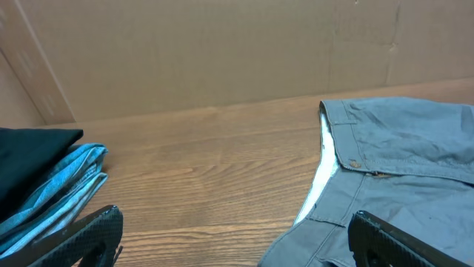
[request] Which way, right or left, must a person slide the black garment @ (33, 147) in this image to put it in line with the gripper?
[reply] right
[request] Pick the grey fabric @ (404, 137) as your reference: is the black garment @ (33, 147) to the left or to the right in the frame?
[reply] left
